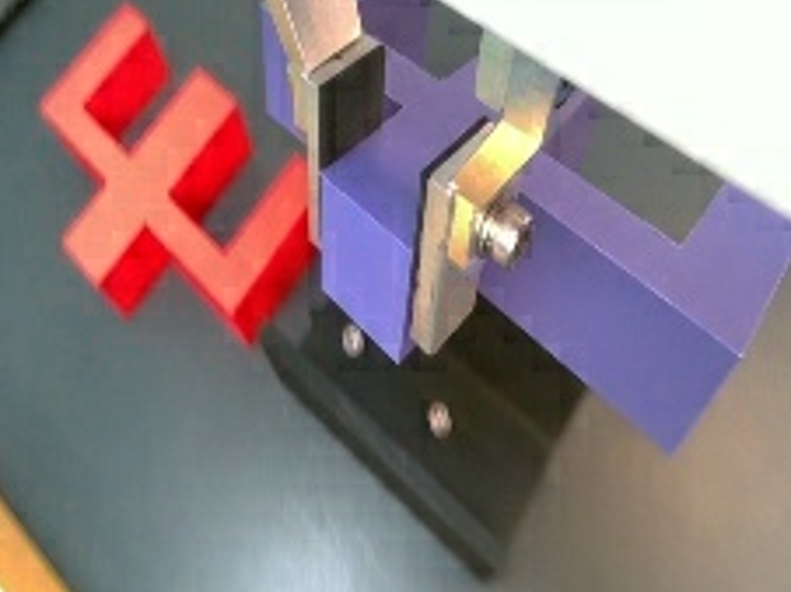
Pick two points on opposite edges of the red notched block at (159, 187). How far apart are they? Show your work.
Physical size ≈ 16.0 cm
Edge pixels: (50, 91), (281, 295)
Size in pixels = √((281 - 50)² + (295 - 91)²) = 308 px
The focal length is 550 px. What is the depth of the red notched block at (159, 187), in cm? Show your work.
Distance = focal length · physical size / size in pixels = 550 · 16.0 / 308 = 28.6 cm
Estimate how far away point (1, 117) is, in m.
0.343
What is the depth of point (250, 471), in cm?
26.7
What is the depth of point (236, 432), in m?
0.273
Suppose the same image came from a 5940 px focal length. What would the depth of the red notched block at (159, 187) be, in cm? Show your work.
Distance = focal length · physical size / size in pixels = 5940 · 16.0 / 308 = 308.6 cm
